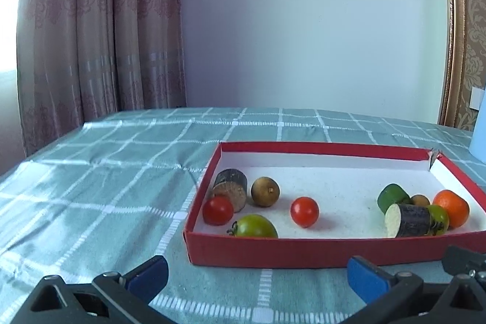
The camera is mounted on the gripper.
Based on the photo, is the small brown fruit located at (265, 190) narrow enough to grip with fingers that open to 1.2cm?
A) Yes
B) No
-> B)
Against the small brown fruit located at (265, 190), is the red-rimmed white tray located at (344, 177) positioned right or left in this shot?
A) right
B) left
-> A)
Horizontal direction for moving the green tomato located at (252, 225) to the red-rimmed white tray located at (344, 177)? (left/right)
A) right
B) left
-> A)
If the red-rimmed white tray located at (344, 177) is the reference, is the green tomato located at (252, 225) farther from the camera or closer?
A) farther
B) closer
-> B)
